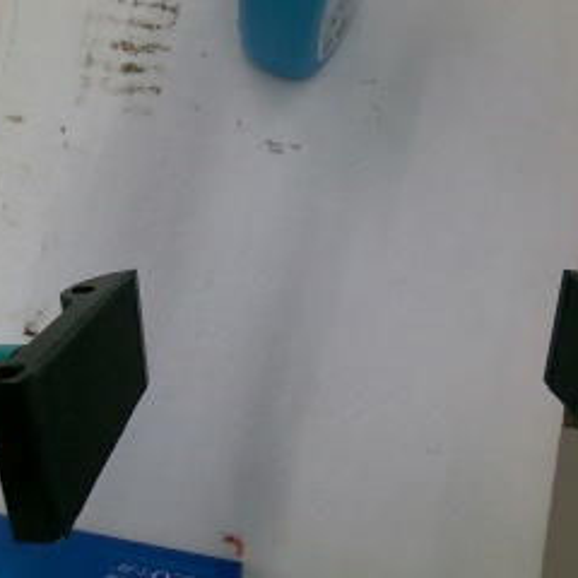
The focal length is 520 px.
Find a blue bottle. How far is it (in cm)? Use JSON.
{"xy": [292, 30], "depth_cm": 21.8}
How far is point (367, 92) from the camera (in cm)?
26.4
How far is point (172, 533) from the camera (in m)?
0.240
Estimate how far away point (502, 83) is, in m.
0.269
